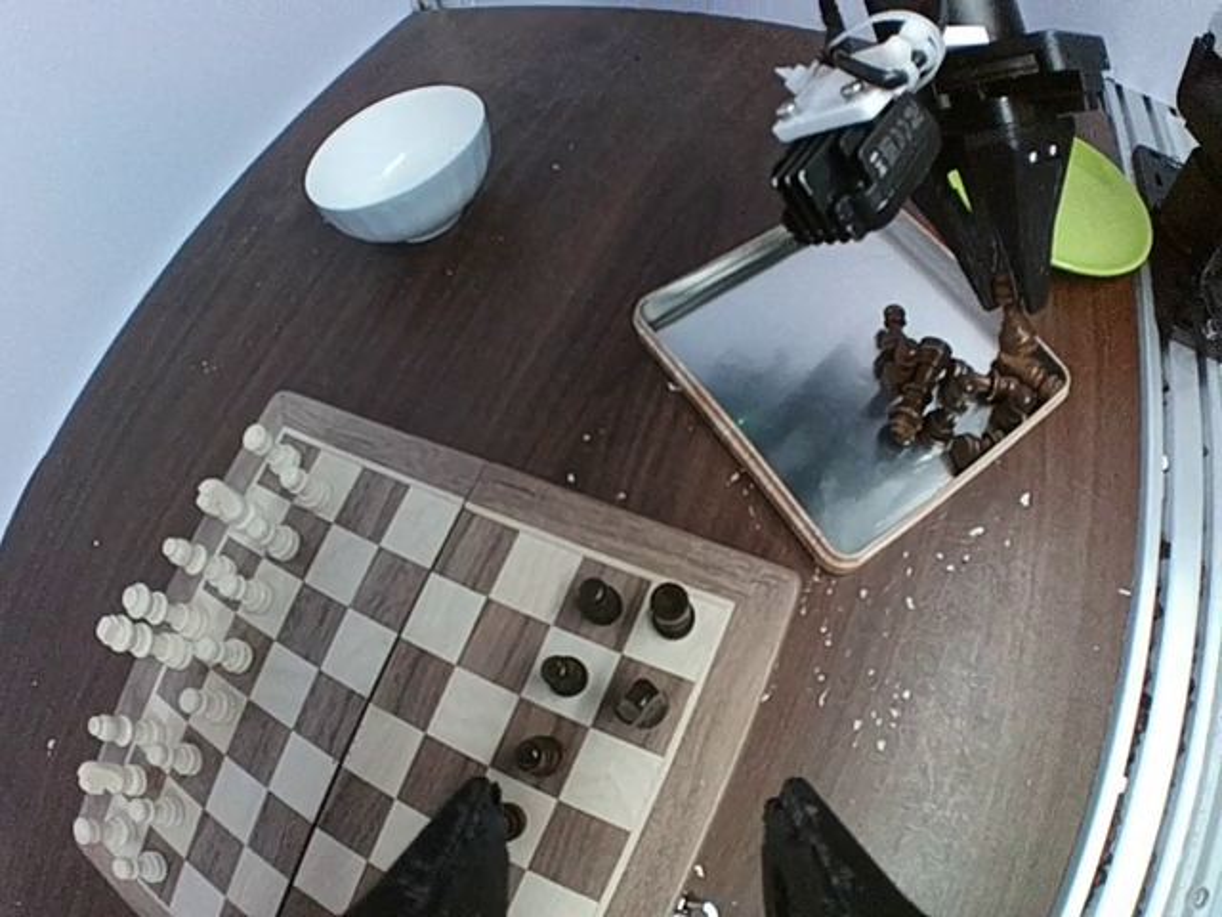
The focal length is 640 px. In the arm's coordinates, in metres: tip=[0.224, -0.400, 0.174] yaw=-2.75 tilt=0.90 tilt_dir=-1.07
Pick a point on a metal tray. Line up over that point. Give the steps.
Metal tray: at (766, 333)
Going straight down, the gripper lands at: (684, 792)
Gap right in the image ≈ 0.047 m
Gap up in the image ≈ 0.213 m
Image right, in the arm's axes = (cos(yaw), sin(yaw)) = (cos(-2.75), sin(-2.75)) = (-0.924, -0.382)
Image up, in the arm's axes = (-sin(yaw), cos(yaw)) = (0.382, -0.924)
Move = gap right × image right + gap up × image up = 0.047 × (-0.924, -0.382) + 0.213 × (0.382, -0.924) = (0.038, -0.215) m
New position = tip + move = (0.224, -0.400) + (0.038, -0.215) = (0.262, -0.615) m
Distance to move = √(0.038² + (-0.215)²) = 0.218 m
Already lined up (within 0.02 m)? 0.218 ≥ 0.02, so no
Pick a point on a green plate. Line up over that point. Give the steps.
Green plate: at (1104, 234)
Going straight down, the gripper lands at: (684, 792)
Gap right in the image ≈ 0.284 m
Gap up in the image ≈ 0.287 m
Image right, in the arm's axes = (cos(yaw), sin(yaw)) = (cos(-2.75), sin(-2.75)) = (-0.924, -0.382)
Image up, in the arm's axes = (-sin(yaw), cos(yaw)) = (0.382, -0.924)
Move = gap right × image right + gap up × image up = 0.284 × (-0.924, -0.382) + 0.287 × (0.382, -0.924) = (-0.153, -0.374) m
New position = tip + move = (0.224, -0.400) + (-0.153, -0.374) = (0.071, -0.774) m
Distance to move = √((-0.153)² + (-0.374)²) = 0.404 m
Already lined up (within 0.02 m)? 0.404 ≥ 0.02, so no
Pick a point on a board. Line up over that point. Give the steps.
Board: at (392, 686)
Going straight down, the gripper lands at: (684, 792)
Gap right in the image ≈ -0.118 m
Gap up in the image ≈ 0.037 m
Image right, in the arm's axes = (cos(yaw), sin(yaw)) = (cos(-2.75), sin(-2.75)) = (-0.924, -0.382)
Image up, in the arm's axes = (-sin(yaw), cos(yaw)) = (0.382, -0.924)
Move = gap right × image right + gap up × image up = -0.118 × (-0.924, -0.382) + 0.037 × (0.382, -0.924) = (0.123, 0.011) m
New position = tip + move = (0.224, -0.400) + (0.123, 0.011) = (0.347, -0.389) m
Distance to move = √(0.123² + 0.011²) = 0.123 m
Already lined up (within 0.02 m)? 0.123 ≥ 0.02, so no
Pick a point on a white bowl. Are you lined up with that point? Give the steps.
White bowl: at (396, 172)
Going straight down, the gripper lands at: (684, 792)
Gap right in the image ≈ -0.176 m
Gap up in the image ≈ 0.355 m
Image right, in the arm's axes = (cos(yaw), sin(yaw)) = (cos(-2.75), sin(-2.75)) = (-0.924, -0.382)
Image up, in the arm's axes = (-sin(yaw), cos(yaw)) = (0.382, -0.924)
Move = gap right × image right + gap up × image up = -0.176 × (-0.924, -0.382) + 0.355 × (0.382, -0.924) = (0.298, -0.261) m
New position = tip + move = (0.224, -0.400) + (0.298, -0.261) = (0.522, -0.661) m
Distance to move = √(0.298² + (-0.261)²) = 0.396 m
Lined up (within 0.02 m)? 0.396 ≥ 0.02, so no
